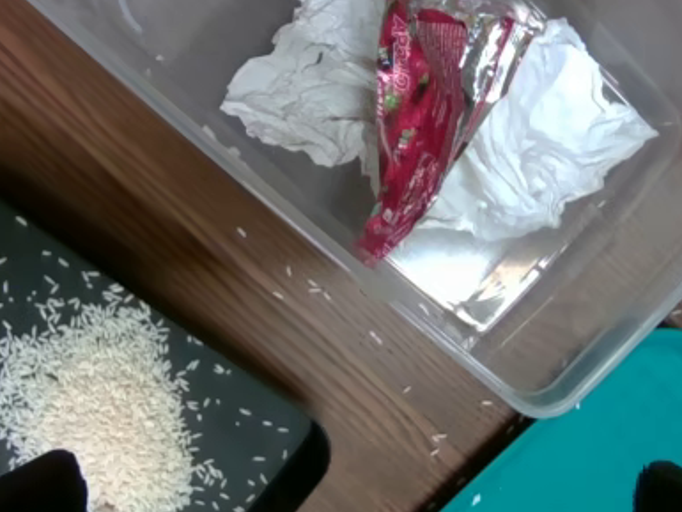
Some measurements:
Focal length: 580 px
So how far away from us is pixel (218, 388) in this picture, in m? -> 0.335
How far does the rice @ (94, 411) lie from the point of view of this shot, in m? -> 0.333
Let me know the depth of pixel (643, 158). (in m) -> 0.327
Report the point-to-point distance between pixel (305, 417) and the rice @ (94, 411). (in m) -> 0.121
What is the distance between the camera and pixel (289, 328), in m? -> 0.338
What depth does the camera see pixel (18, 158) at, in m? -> 0.319
